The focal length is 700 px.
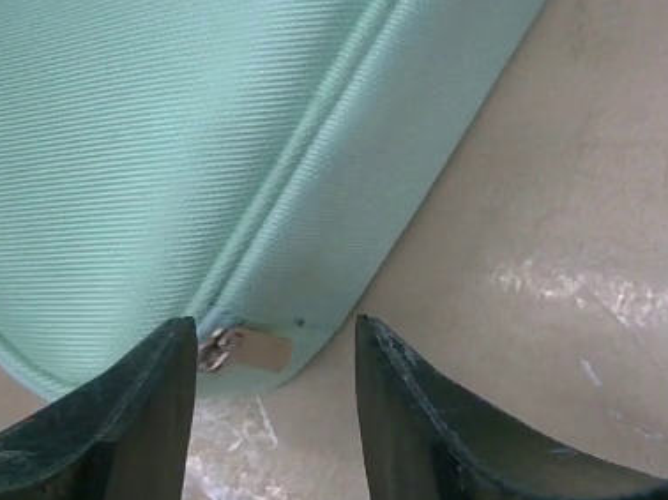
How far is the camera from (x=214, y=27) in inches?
6.69

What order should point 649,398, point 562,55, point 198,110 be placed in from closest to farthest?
point 198,110 → point 649,398 → point 562,55

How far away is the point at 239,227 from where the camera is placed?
172 mm

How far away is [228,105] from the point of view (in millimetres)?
169

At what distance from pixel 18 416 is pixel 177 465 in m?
0.207

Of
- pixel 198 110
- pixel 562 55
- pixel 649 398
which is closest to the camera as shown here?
pixel 198 110

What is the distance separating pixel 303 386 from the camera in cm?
25.6

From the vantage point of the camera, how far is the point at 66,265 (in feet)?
0.589

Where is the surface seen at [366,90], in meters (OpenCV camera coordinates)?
(0.008, -0.039, 0.173)

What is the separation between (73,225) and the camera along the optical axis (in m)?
0.179

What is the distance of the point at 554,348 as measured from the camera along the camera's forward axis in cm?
23.1

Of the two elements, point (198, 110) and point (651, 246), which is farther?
point (651, 246)

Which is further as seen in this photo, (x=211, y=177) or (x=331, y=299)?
(x=331, y=299)

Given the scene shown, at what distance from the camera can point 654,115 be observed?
0.231m

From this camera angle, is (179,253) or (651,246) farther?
(651,246)

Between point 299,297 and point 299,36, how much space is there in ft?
0.242

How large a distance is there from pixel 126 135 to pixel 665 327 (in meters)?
0.171

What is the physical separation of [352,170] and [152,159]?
52mm

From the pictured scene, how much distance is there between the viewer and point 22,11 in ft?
0.630

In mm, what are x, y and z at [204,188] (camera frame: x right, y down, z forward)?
(-32, -15, 171)

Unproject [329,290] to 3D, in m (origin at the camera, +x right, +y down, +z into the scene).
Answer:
(-0.002, 0.013, 0.217)

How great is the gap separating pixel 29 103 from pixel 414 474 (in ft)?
0.509
